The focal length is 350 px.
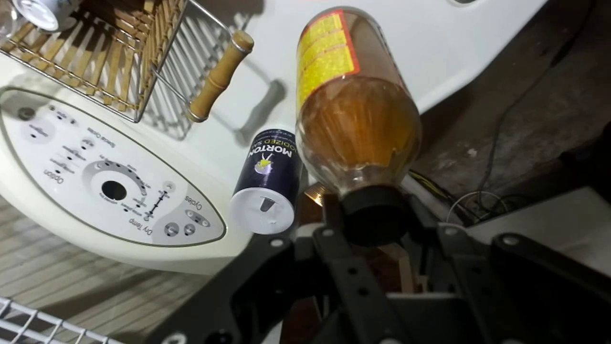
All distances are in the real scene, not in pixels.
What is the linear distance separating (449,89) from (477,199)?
51.80 inches

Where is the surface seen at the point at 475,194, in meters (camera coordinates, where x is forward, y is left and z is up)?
(1.594, -0.759, -0.091)

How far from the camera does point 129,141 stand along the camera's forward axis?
50.7cm

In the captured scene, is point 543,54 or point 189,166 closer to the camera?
point 189,166

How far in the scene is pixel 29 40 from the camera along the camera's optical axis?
1.212 feet

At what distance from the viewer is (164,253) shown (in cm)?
55.8

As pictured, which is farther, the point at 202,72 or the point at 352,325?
the point at 202,72

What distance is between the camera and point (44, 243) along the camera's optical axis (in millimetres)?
636

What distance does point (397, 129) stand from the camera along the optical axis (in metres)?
0.171

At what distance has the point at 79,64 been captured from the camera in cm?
38.9

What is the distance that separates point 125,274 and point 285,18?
60.2 cm

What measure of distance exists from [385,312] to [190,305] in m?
0.050

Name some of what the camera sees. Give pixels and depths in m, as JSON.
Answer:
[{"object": "Morton salt can", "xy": [267, 167], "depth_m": 0.449}]

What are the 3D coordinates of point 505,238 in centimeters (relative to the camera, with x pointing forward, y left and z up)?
(12.1, -6.8, -2.2)

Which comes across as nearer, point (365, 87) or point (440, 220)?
point (365, 87)

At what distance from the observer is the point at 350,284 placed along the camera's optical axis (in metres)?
0.092

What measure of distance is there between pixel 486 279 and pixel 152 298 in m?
0.789

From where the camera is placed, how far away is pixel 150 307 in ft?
2.424
